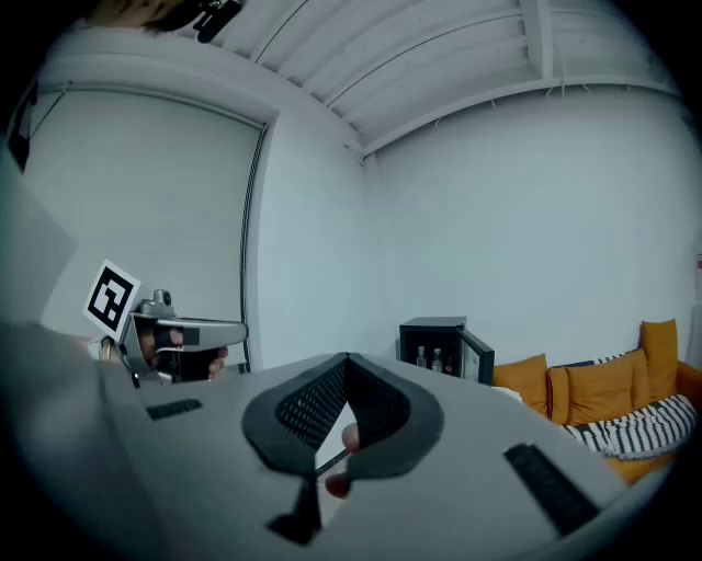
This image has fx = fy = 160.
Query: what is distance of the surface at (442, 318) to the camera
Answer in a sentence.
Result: Relative to the camera, the surface at (442, 318) sits at a depth of 1.062 m.
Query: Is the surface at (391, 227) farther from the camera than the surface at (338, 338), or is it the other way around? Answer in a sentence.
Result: Seen from the camera, of the surface at (391, 227) and the surface at (338, 338) the further one is the surface at (391, 227).
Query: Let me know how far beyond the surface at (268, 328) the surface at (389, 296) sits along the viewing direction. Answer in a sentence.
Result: The depth offset of the surface at (389, 296) relative to the surface at (268, 328) is 0.651 m.
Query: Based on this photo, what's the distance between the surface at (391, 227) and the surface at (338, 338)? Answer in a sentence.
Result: The straight-line distance between the surface at (391, 227) and the surface at (338, 338) is 1.040 m.
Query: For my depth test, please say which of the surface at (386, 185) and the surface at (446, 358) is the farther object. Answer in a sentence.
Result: Of the pair the surface at (386, 185) and the surface at (446, 358), the one farther out is the surface at (386, 185).
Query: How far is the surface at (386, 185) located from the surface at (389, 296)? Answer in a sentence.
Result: The real-world distance between the surface at (386, 185) and the surface at (389, 296) is approximately 1.065 m.
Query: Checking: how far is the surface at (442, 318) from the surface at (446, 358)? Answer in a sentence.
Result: The distance separating the surface at (442, 318) and the surface at (446, 358) is roughly 0.283 m.
